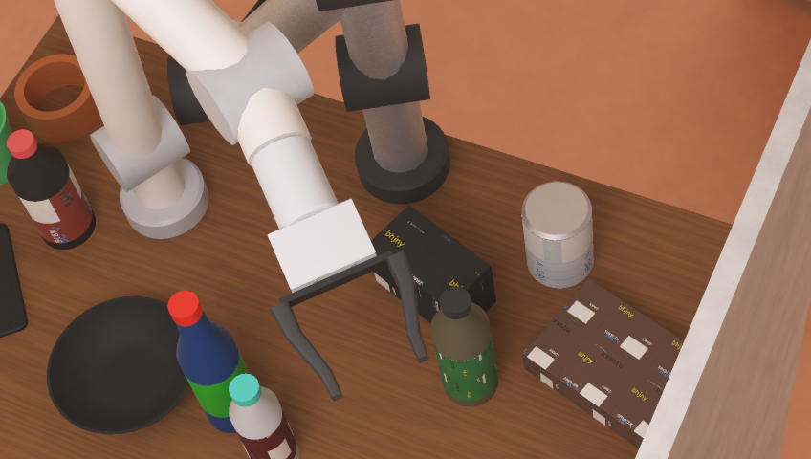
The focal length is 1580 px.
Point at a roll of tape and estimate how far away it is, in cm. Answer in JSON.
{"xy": [44, 83], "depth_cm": 195.5}
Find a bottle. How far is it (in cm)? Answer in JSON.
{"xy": [206, 358], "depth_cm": 156.0}
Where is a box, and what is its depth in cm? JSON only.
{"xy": [432, 263], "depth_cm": 168.0}
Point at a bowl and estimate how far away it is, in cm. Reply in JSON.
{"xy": [118, 366], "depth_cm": 174.6}
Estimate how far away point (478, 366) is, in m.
1.602
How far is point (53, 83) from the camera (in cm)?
196.3
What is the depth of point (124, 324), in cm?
175.8
